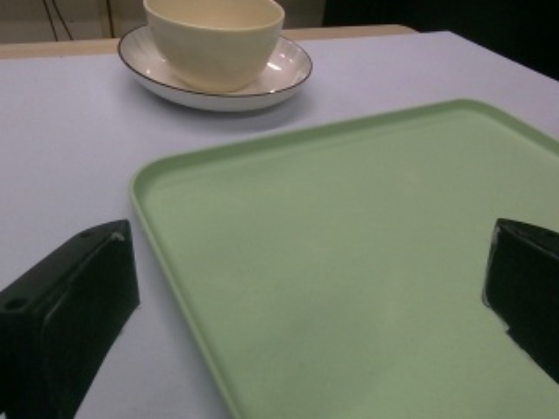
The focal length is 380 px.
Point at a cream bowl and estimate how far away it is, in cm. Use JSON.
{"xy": [215, 35], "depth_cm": 28.7}
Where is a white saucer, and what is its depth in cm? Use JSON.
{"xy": [287, 72], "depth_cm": 38.6}
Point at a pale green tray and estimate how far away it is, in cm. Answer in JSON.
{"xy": [318, 226], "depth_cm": 24.1}
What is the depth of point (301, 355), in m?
0.17
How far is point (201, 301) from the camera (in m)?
0.19
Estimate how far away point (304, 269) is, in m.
0.21
